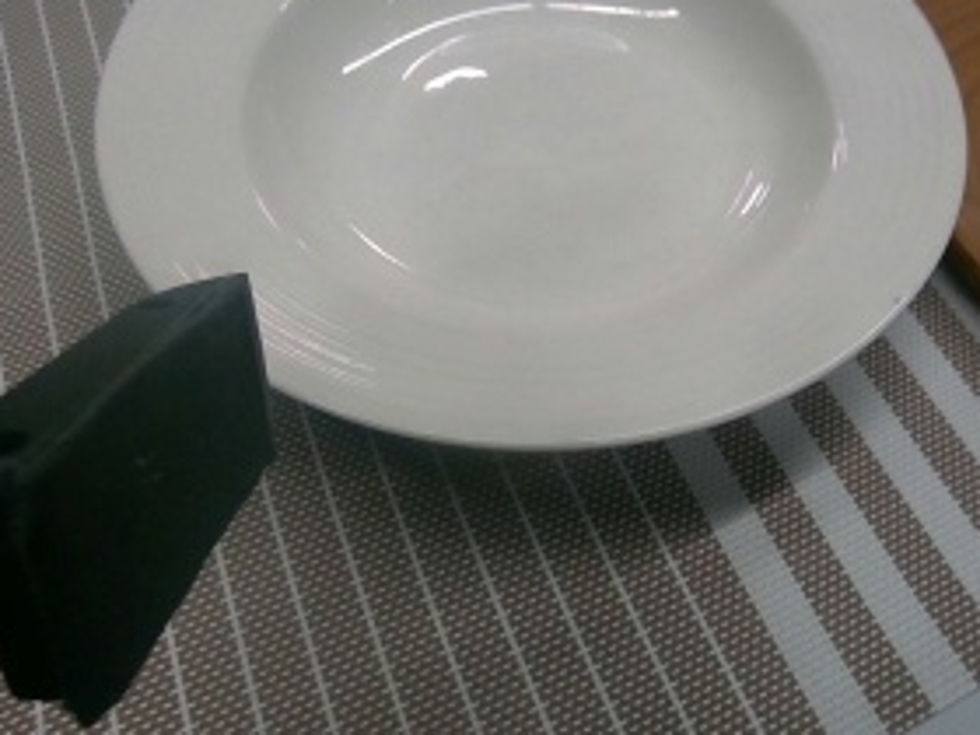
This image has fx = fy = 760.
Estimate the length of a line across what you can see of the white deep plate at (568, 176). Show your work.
True size: about 19.7 cm
Opposite edges: (106, 199), (957, 199)
Size in the image = 957 - 106 = 851 px
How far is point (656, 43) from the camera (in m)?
0.238
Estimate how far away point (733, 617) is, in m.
0.165
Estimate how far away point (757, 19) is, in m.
0.227
